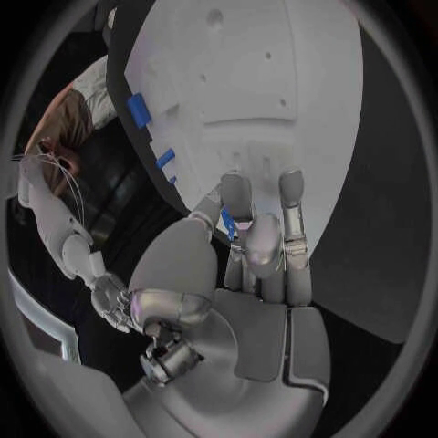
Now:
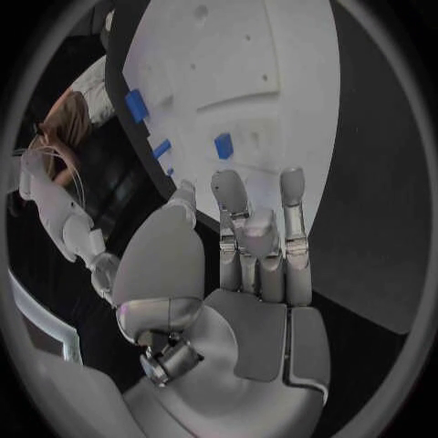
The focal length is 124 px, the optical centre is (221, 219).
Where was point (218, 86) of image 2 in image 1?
[230, 103]
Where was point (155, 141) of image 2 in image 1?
[158, 149]
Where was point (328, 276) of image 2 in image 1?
[328, 290]
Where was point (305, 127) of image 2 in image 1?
[318, 157]
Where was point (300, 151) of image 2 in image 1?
[311, 178]
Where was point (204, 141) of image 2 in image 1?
[211, 156]
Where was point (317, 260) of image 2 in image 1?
[318, 275]
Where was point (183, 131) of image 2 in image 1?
[189, 143]
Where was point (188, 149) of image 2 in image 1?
[193, 160]
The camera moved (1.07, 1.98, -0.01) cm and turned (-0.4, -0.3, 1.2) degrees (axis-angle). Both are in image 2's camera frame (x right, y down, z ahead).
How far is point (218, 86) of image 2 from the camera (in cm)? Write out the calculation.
Same point in image 1: (230, 103)
Lens distortion: too large to triangulate
Depth by eye ~ 10.1 cm
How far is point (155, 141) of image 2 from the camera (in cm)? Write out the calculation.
Same point in image 1: (158, 149)
Lens distortion: too large to triangulate
Depth by eye ~ 25.9 cm
